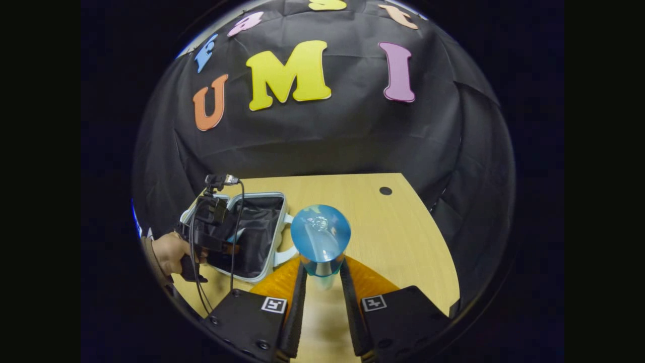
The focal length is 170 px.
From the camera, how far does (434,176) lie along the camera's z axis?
2.518ft

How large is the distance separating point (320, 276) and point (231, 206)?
538mm

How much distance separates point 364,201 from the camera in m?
0.61

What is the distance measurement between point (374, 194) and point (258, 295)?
62.8 cm

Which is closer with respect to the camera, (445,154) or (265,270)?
(265,270)

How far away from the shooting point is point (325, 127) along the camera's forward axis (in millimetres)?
645

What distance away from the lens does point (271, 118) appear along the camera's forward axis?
2.087 ft

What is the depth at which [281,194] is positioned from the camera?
1.801 ft

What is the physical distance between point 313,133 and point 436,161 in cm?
65.5

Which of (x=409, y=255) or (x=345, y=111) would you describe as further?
(x=345, y=111)

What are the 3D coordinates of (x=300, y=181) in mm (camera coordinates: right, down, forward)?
(-91, -81, 771)

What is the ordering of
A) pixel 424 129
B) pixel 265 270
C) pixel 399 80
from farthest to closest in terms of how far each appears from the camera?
pixel 424 129, pixel 399 80, pixel 265 270

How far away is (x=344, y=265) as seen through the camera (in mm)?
121

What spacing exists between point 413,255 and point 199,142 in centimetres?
115.9

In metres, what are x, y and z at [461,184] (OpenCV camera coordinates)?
(0.844, -0.081, 0.716)

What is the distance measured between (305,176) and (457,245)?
43.73 inches

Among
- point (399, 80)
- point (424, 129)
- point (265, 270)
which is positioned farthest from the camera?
point (424, 129)

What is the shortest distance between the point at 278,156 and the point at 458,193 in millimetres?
1069

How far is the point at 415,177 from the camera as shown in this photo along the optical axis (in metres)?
0.78

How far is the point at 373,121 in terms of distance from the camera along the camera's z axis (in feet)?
2.00

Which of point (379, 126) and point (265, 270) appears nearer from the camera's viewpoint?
point (265, 270)

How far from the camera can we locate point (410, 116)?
1.875ft

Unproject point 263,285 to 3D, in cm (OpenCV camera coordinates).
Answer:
(-3.8, 6.8, 9.1)
